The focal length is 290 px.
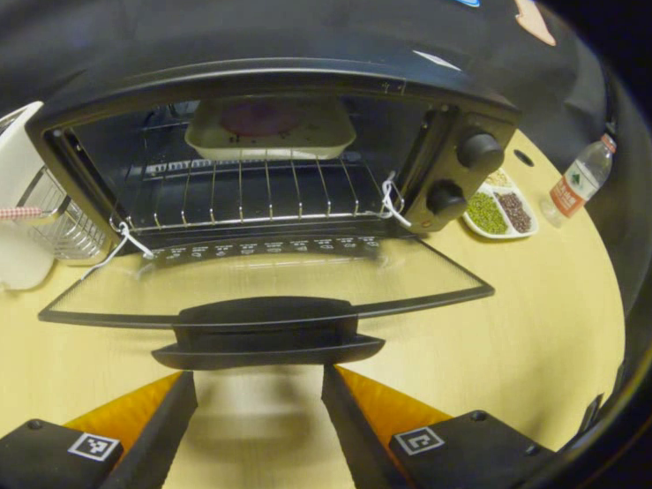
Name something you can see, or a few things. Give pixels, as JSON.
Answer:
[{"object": "black electric oven", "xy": [269, 77]}, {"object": "wire rack", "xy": [251, 191]}, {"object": "wooden table", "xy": [480, 368]}, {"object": "door handle", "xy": [264, 333]}, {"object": "small water bottle", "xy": [579, 178]}]

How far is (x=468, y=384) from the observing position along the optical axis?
21.9 cm

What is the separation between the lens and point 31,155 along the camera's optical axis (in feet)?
0.540

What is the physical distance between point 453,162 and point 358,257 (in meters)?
0.135

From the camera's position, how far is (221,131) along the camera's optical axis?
9.57 inches

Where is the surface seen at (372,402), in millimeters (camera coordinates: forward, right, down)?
(107, 26, 78)

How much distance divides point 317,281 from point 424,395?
16.0 cm

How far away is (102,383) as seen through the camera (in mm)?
163

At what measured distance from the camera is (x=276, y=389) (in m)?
0.195

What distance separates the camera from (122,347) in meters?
0.187

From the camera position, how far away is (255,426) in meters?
0.174

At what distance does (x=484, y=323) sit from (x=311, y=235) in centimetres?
21.3

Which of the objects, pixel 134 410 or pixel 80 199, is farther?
pixel 80 199

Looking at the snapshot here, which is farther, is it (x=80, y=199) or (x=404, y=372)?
(x=404, y=372)

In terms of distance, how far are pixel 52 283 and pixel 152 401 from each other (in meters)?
0.257

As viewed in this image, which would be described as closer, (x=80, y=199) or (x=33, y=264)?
(x=80, y=199)

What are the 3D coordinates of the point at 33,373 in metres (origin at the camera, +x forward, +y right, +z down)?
(0.140, -0.292, 0.161)

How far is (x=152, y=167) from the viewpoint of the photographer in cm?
23.3
